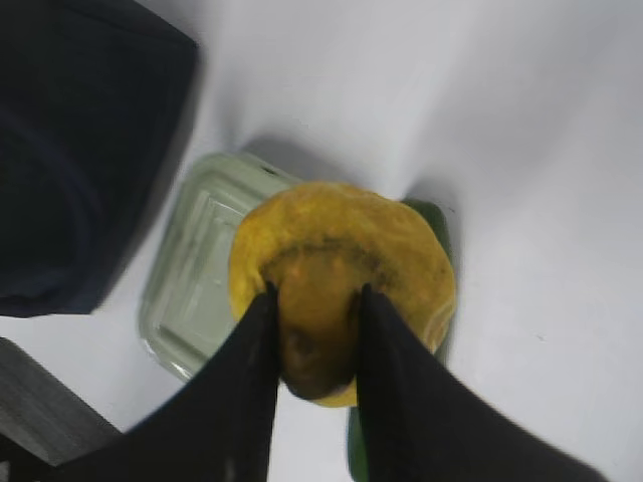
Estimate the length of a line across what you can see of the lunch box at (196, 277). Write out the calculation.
Physical size ≈ 14.4 cm
Opposite edges: (158, 361), (253, 156)
Size in the image = √((253 − 158)² + (361 − 156)²) = 226 px
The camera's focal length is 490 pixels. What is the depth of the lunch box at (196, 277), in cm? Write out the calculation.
Distance from the camera = focal length × physical size ÷ size in the image = 490 × 14.4 ÷ 226 = 31.2 cm
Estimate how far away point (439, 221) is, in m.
0.285
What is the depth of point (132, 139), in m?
0.319
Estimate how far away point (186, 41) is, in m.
0.348
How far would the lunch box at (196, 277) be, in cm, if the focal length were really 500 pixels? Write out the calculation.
Distance from the camera = focal length × physical size ÷ size in the image = 500 × 14.4 ÷ 226 = 31.9 cm
